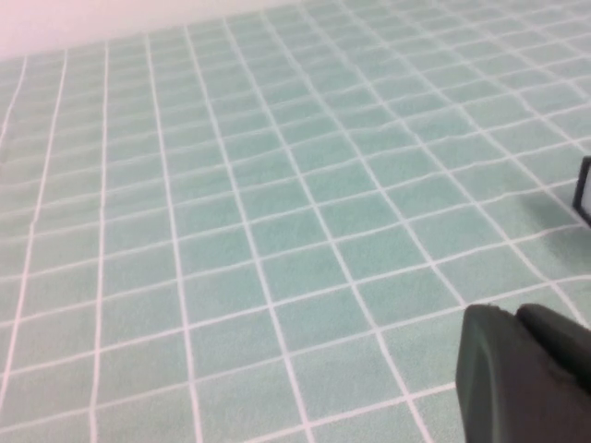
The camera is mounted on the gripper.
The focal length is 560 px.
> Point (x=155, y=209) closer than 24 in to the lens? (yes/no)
Yes.
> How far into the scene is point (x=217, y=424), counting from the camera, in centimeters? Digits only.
26
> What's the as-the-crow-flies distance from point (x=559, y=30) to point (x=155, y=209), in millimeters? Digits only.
414
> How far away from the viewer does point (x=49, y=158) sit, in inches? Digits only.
19
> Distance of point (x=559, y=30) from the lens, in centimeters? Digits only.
53
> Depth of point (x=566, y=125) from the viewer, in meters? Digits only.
0.40
